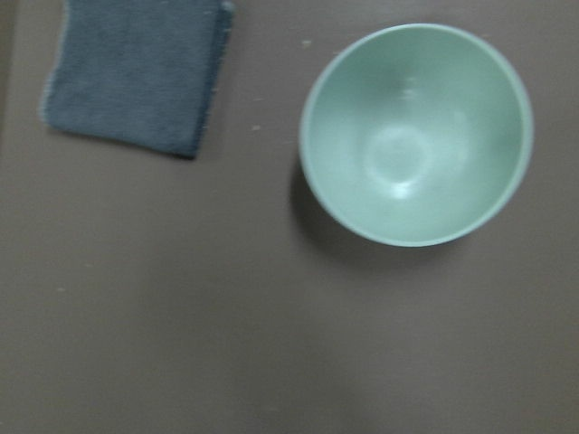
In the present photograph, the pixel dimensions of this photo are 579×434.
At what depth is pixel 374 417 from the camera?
1.009 ft

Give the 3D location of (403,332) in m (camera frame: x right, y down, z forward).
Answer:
(0.083, 0.086, 0.307)

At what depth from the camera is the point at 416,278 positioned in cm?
30.7

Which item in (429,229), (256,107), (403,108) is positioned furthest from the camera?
(256,107)

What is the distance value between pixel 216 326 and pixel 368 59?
219 mm

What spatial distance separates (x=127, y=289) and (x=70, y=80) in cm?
16.9

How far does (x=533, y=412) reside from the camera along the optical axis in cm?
29.9

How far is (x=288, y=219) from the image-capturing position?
0.316 m

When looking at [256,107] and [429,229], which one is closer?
[429,229]

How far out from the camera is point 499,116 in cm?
25.7

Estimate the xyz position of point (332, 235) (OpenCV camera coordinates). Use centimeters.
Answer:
(3.1, 1.5, 31.3)

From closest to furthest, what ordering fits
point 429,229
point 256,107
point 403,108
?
point 429,229 → point 403,108 → point 256,107

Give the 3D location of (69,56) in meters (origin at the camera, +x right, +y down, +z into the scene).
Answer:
(-0.173, -0.125, 0.327)

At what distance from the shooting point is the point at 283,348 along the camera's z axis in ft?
1.031

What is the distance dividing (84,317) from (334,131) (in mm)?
239

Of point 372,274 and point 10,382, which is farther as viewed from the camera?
point 10,382

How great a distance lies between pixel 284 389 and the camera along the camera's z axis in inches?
12.34

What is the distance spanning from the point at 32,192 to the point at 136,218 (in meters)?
0.089

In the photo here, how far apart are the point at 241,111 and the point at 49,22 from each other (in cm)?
17.3

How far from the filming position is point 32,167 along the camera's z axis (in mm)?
333

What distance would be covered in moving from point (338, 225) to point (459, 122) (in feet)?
0.362

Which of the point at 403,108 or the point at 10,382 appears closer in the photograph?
the point at 403,108

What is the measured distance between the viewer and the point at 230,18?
1.046 feet
